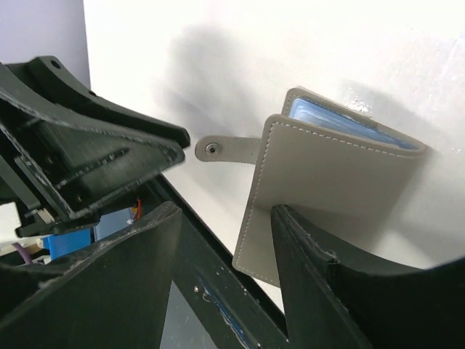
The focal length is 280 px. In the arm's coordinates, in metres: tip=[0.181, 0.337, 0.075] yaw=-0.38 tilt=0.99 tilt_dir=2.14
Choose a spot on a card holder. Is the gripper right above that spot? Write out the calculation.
Card holder: pixel (331, 163)
Spot straight below the gripper: (302, 183)
Offset right in the image ~ 0.039 m
Offset up in the image ~ 0.031 m
Image right, in the arm's axes = (cos(yaw), sin(yaw)) = (cos(-0.38), sin(-0.38)) = (0.929, -0.371)
Image up, in the arm's axes = (-sin(yaw), cos(yaw)) = (0.371, 0.929)
Move = offset right * image right + offset up * image up = 0.039 * (0.929, -0.371) + 0.031 * (0.371, 0.929) = (0.048, 0.014) m
Goal = tip + move = (0.181, 0.337) + (0.048, 0.014) = (0.229, 0.351) m
Distance to move = sqrt(0.048**2 + 0.014**2) = 0.050 m
Lined up (within 0.02 m)? 0.050 >= 0.02, so no
